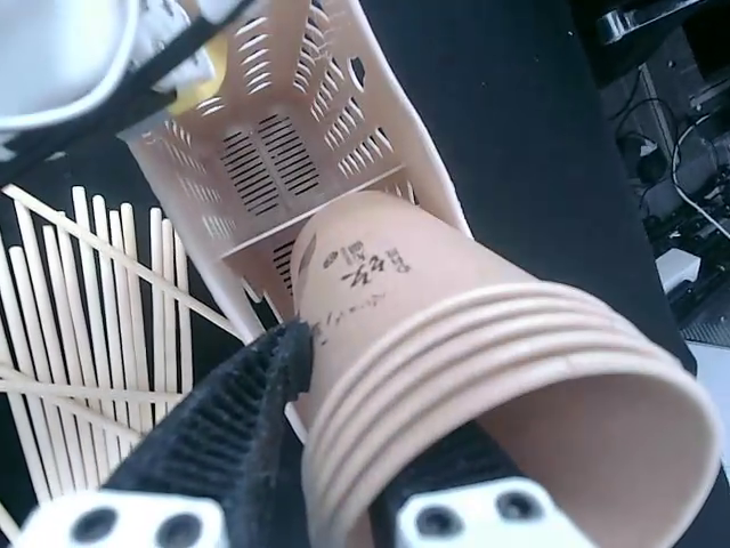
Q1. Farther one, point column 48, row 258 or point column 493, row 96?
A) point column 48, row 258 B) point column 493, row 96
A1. B

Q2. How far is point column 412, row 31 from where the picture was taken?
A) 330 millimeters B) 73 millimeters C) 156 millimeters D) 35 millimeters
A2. A

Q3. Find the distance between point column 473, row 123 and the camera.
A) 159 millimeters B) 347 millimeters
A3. B

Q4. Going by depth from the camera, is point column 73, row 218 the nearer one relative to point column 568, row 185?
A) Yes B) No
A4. A

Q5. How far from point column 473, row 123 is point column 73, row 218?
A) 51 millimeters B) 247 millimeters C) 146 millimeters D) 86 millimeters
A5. B

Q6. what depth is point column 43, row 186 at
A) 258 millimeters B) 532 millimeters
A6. A

